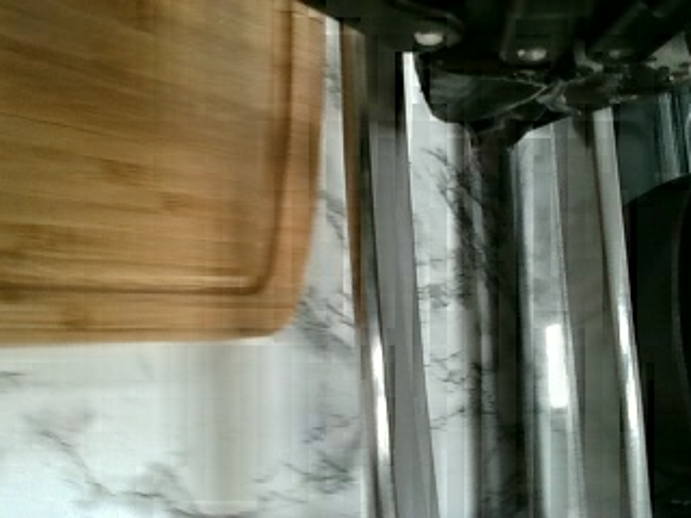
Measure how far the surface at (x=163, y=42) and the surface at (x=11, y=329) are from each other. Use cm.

10.1

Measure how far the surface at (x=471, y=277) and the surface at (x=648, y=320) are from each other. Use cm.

9.3

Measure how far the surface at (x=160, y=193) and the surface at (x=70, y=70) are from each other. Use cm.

4.3

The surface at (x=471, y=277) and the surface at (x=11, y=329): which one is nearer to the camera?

surface at (x=11, y=329)

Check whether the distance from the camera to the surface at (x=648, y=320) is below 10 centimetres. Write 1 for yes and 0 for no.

0

